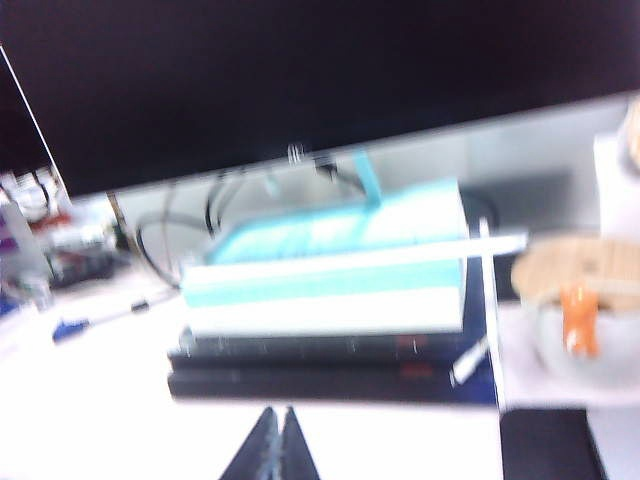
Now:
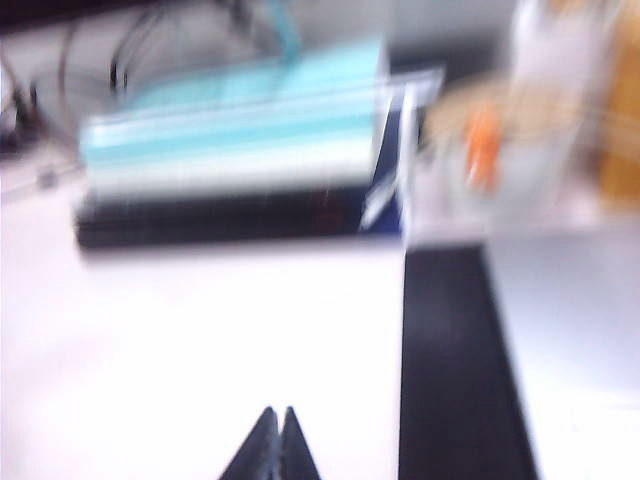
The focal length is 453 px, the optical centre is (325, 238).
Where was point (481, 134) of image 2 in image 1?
[578, 303]
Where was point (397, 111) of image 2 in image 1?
[477, 257]
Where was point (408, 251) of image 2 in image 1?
[504, 410]
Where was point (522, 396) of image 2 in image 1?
out of view
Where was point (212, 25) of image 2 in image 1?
[299, 173]
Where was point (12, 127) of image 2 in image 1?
[111, 250]
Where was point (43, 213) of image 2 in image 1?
[135, 339]
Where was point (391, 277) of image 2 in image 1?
[487, 442]
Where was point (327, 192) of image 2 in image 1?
[414, 341]
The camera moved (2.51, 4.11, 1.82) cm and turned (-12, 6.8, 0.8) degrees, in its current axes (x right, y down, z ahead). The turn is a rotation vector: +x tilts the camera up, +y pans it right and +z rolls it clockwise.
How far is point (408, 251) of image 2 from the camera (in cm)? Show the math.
In image 1: (504, 410)
Lens distortion: small
With the camera's turn undone = (504, 410) rotated by (12, -6.8, -0.8) degrees = (438, 302)
Disparity in y = 302 - 251 = 51 px
Pixels from centre = 302 - 238 = 64 px
Depth = (focal length · move down - pixels from centre · move ahead) / disparity = (453 · 4.11 - 64 · 1.82) / 51 = (1861.83 - 116.48) / 51 = 1745.35 / 51 = 34.2 cm
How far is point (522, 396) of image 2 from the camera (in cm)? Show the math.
In image 1: out of view, so can't triangulate
Estimated depth ≈ 21.3 cm
